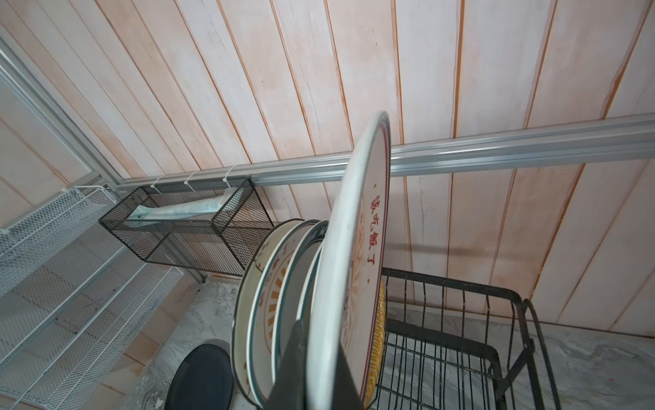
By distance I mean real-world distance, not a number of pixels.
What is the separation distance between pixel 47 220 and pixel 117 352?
12.09 inches

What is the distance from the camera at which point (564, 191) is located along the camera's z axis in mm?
309

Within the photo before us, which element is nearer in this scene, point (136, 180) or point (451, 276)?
point (451, 276)

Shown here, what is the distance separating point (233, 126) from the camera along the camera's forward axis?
420mm

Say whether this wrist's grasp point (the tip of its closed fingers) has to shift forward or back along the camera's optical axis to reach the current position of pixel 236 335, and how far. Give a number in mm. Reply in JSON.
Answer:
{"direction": "forward", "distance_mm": 112}

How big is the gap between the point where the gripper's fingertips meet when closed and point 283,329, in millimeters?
120

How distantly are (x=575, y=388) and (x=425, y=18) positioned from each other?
0.564m

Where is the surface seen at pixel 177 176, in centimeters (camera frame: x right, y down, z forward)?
(-29.3, -5.0, 50.4)

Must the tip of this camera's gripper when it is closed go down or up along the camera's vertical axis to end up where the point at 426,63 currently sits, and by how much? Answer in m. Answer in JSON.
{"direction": "up", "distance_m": 0.205}

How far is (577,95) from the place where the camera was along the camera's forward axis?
24.8 centimetres

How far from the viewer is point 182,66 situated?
378 millimetres

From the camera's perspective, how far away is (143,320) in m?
0.579

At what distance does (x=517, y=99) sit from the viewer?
0.267 m

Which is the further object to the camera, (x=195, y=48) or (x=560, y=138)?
(x=195, y=48)

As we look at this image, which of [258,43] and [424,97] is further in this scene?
[258,43]

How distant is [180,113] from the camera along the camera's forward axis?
1.436 feet

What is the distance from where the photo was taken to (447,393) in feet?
1.308

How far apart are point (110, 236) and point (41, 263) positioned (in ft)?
0.607

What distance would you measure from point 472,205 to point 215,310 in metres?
0.711

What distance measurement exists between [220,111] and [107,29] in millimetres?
211

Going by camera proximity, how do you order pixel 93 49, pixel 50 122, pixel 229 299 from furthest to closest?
pixel 229 299 → pixel 50 122 → pixel 93 49

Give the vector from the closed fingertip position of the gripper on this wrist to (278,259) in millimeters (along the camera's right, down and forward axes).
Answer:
(-31, 3, 130)

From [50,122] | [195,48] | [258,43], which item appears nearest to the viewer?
[258,43]

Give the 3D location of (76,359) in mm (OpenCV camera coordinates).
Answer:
(-484, 308, 473)

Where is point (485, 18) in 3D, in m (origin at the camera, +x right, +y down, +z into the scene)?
(0.180, -0.176, 0.236)

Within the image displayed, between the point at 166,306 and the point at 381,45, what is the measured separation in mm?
881

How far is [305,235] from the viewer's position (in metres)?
0.235
